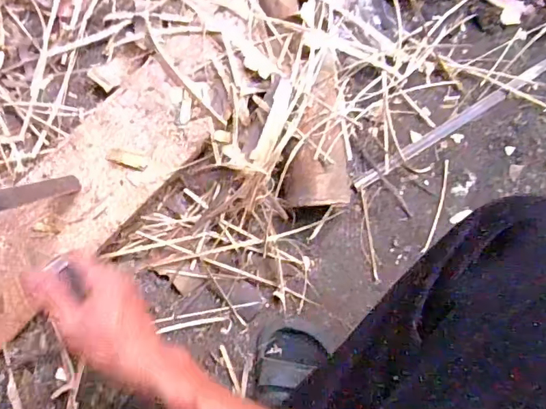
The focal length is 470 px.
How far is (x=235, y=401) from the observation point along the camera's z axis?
14.72 inches

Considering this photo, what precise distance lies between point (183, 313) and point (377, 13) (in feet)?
1.59

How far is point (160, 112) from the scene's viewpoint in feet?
1.83

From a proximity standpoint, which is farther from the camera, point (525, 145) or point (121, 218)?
point (525, 145)

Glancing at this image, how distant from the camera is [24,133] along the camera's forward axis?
1.852 feet

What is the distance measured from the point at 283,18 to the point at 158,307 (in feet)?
1.30

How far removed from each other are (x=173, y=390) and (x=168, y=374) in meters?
0.01

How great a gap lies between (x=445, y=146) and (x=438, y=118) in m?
0.04

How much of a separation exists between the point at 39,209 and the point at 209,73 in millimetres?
255

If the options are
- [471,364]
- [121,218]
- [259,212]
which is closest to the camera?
[471,364]

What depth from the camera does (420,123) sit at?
2.212ft

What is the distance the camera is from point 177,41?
0.56m

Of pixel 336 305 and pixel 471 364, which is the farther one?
pixel 336 305

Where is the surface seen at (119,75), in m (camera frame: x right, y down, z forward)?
(-0.195, -0.164, 0.588)

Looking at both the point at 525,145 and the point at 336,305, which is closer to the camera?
the point at 336,305

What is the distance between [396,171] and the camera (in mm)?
661

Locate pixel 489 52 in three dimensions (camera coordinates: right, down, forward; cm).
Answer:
(31.6, -22.3, 70.3)

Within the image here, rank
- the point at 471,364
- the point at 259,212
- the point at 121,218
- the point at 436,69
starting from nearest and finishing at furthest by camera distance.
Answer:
the point at 471,364
the point at 121,218
the point at 259,212
the point at 436,69

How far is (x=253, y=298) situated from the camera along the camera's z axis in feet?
2.06

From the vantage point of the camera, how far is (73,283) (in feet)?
1.28

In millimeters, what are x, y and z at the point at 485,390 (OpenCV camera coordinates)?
(165, 145, 374)

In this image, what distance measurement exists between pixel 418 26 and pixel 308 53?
0.676 ft

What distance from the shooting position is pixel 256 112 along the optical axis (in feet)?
1.85
